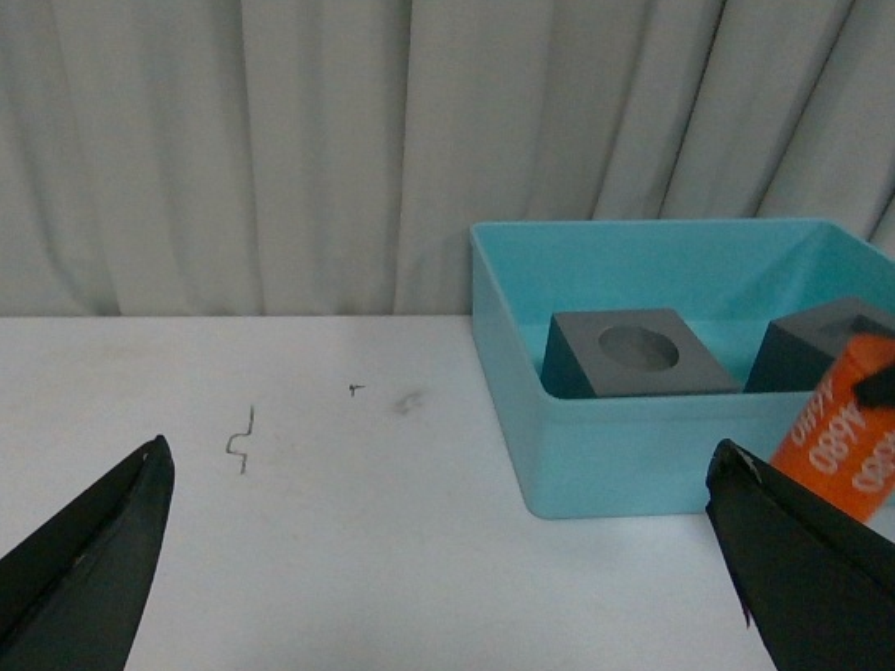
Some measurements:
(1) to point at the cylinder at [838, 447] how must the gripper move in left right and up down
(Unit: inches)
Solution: Before approaching the cylinder at [838, 447], the arm must first move 7.7 inches to the right and 4.9 inches down.
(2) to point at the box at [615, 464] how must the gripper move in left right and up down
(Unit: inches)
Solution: Before approaching the box at [615, 464], the arm must first move 5.4 inches to the right and 7.9 inches down.
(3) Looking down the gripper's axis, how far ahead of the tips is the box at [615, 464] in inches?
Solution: The along-axis distance from the fingertips to the box at [615, 464] works out to 8.2 inches.
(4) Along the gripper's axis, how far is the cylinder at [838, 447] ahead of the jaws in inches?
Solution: Only counting the approach direction, the cylinder at [838, 447] is forward of the fingertip plane by 5.4 inches.
